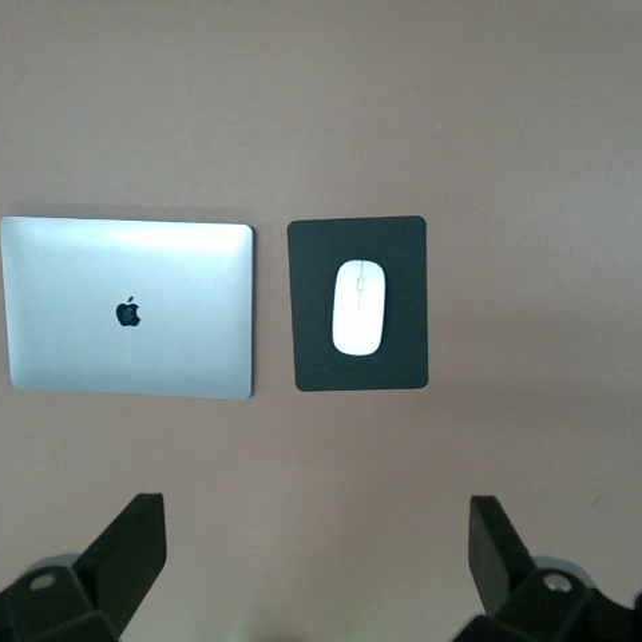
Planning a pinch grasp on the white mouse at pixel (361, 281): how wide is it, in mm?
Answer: ~58 mm.
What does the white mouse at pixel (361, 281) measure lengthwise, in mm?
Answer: ~112 mm.
